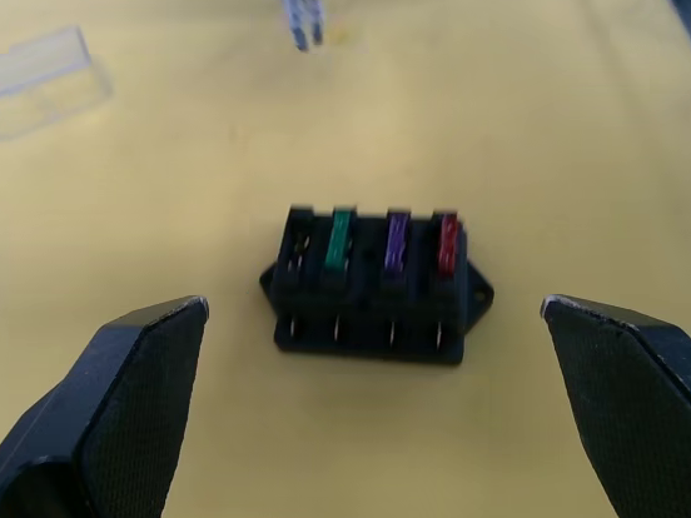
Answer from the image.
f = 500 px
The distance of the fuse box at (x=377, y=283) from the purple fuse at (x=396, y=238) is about 1.6 cm.
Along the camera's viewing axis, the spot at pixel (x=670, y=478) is 6.5 cm out.
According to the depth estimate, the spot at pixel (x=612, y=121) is 21.7 cm from the camera.
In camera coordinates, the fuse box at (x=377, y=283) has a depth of 15.5 cm.
